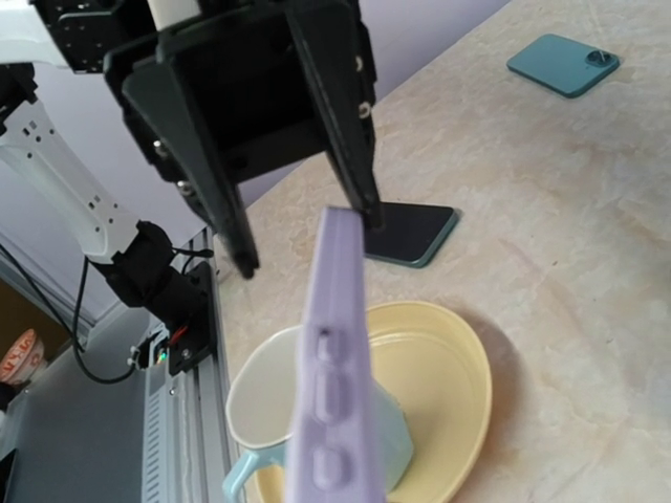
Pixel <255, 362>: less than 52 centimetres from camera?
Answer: yep
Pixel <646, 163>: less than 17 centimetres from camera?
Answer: nope
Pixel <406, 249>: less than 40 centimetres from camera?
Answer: nope
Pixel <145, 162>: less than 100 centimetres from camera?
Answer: yep
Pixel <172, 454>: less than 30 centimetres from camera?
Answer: nope
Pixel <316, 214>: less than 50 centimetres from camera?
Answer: nope
